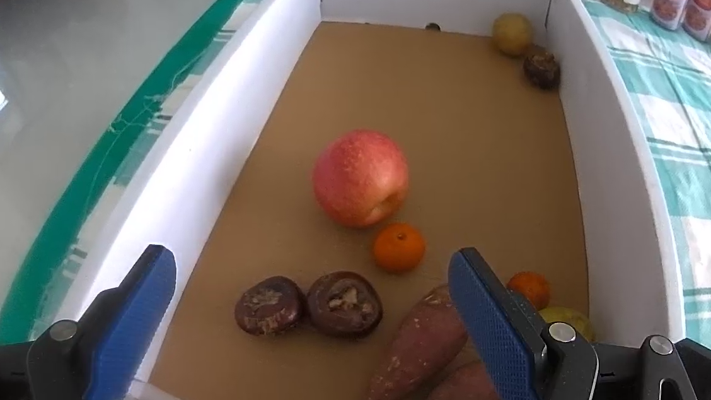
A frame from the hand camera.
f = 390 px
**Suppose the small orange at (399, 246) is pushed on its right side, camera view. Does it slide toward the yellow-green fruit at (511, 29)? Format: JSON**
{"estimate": "no"}

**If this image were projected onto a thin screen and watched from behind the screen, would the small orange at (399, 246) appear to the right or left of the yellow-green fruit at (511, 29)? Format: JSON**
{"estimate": "right"}

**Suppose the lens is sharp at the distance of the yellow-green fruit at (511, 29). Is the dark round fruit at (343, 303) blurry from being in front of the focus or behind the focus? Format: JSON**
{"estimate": "in front of the focus"}

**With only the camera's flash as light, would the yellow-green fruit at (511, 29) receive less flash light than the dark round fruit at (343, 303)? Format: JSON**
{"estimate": "yes"}

